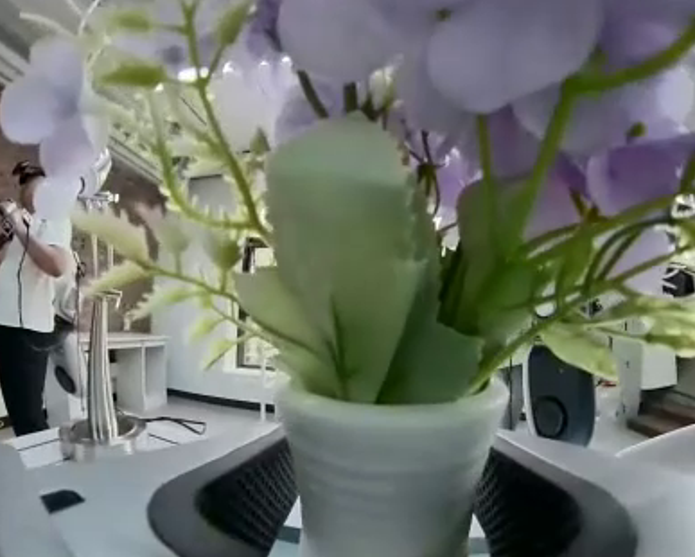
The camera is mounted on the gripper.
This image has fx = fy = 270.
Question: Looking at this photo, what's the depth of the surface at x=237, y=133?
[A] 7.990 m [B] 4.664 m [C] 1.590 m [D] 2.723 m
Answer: [D]

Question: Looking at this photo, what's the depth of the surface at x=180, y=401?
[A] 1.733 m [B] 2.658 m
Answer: [B]

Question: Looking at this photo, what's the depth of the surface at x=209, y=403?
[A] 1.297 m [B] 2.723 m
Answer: [B]

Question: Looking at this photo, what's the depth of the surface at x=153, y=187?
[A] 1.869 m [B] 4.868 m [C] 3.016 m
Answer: [C]

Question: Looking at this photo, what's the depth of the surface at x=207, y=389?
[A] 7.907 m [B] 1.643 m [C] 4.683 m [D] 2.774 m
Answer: [D]

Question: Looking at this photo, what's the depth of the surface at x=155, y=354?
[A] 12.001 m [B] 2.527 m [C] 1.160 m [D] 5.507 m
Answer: [B]

